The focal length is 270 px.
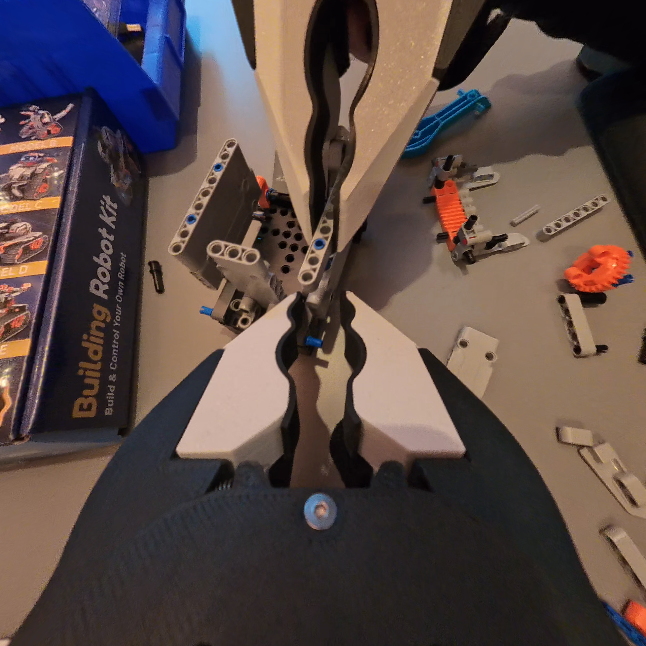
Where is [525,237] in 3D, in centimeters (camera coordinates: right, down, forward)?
(14.2, -6.0, 19.0)

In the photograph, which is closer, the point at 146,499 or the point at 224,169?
the point at 146,499

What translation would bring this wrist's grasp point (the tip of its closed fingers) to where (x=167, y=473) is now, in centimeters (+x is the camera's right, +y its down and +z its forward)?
(-3.4, 4.8, -9.3)

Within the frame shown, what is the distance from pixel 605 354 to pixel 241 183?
0.780 ft

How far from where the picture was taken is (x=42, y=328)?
0.13 meters

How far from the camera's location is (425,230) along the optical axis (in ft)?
0.65

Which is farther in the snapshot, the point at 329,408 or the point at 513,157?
the point at 513,157

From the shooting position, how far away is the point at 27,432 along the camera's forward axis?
0.377 feet

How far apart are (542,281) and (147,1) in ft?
1.49

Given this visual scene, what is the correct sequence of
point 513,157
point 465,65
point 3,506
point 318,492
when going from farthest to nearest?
point 513,157
point 3,506
point 465,65
point 318,492

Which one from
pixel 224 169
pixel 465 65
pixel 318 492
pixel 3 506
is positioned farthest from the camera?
pixel 3 506

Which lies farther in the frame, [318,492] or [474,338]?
[474,338]

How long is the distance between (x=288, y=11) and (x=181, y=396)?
123 millimetres

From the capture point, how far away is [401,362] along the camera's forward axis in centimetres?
8.8

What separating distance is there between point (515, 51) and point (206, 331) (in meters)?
0.36

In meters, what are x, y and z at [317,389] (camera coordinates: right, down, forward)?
(-0.003, 0.042, 0.171)

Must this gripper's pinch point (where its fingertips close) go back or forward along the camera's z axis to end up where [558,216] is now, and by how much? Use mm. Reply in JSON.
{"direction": "forward", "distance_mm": 43}

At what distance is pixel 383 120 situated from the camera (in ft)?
0.29

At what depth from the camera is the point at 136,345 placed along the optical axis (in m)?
0.19

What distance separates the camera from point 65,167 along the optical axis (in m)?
0.16

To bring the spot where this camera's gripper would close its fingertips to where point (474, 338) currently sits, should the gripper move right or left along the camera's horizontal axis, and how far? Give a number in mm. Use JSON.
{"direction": "right", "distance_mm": 93}

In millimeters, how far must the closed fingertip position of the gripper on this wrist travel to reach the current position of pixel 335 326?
36

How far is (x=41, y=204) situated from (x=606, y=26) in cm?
34.1

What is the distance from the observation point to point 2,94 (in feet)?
0.59

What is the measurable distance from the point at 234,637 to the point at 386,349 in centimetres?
7.4

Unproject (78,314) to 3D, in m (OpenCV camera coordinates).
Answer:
(-0.131, -0.005, 0.145)

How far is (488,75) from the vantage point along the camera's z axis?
0.24m
